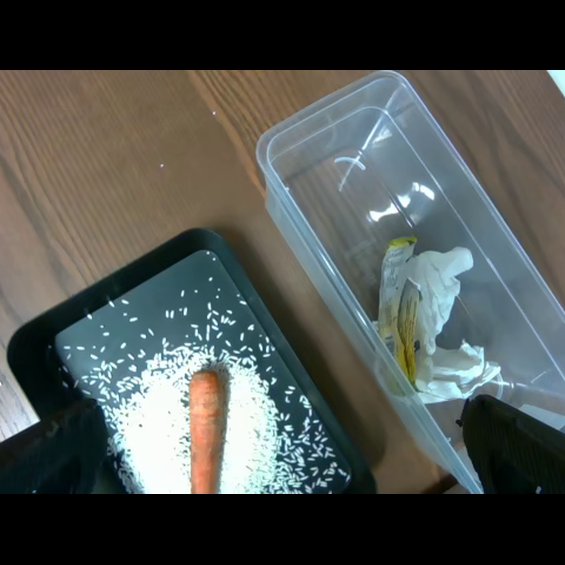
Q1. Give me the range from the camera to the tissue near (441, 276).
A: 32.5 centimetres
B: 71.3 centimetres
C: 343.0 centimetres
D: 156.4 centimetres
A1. A

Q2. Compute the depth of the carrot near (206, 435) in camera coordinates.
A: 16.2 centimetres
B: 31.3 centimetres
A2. B

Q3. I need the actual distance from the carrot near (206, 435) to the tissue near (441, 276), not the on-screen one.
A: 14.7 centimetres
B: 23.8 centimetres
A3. B

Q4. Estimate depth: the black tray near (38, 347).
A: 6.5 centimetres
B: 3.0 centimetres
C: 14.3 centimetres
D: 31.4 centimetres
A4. D

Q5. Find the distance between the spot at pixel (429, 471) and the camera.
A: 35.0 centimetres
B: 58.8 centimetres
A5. A

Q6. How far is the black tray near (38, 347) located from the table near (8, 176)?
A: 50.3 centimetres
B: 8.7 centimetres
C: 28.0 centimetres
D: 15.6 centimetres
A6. D

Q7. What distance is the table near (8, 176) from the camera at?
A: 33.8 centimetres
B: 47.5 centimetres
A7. A

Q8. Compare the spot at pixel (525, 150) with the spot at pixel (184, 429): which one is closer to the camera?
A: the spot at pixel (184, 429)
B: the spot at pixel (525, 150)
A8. A

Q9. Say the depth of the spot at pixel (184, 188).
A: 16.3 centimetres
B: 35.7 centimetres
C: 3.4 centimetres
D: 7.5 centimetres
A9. B

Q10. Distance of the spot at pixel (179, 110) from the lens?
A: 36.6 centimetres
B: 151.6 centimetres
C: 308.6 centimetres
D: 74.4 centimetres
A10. A

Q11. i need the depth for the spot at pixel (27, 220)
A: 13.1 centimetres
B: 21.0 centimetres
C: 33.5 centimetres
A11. C

